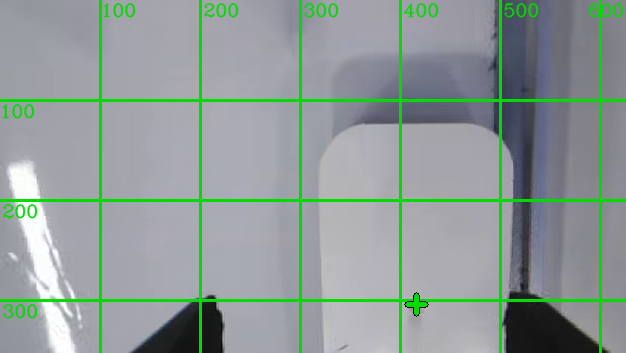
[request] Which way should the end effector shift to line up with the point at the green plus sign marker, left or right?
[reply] Right, no doubt.
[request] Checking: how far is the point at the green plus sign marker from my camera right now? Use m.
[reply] Estimated at 0.185m.
